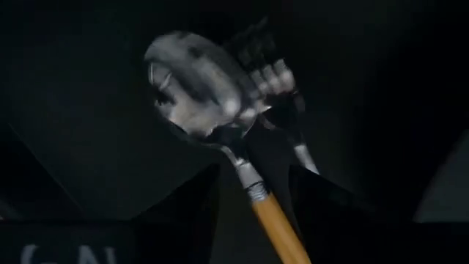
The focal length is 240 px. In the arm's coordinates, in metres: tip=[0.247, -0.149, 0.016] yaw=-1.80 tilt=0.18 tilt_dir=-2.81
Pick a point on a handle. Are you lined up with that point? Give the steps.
Handle: at (275, 224)
Going straight down, the gripper lands at: (249, 145)
Error right in the image ≈ 0.014 m
Error up in the image ≈ -0.045 m
Image right, in the arm's axes = (cos(yaw), sin(yaw)) = (cos(-1.80), sin(-1.80)) = (-0.227, -0.974)
Image up, in the arm's axes = (-sin(yaw), cos(yaw)) = (0.974, -0.227)
Move = error right × image right + error up × image up = 0.014 × (-0.227, -0.974) + (-0.045) × (0.974, -0.227) = (-0.047, -0.003) m
Target = tip + move = (0.247, -0.149) + (-0.047, -0.003) = (0.200, -0.152) m
Distance to move = √((-0.047)² + (-0.003)²) = 0.047 m
Lined up (within 0.02 m)? 0.047 ≥ 0.02, so no
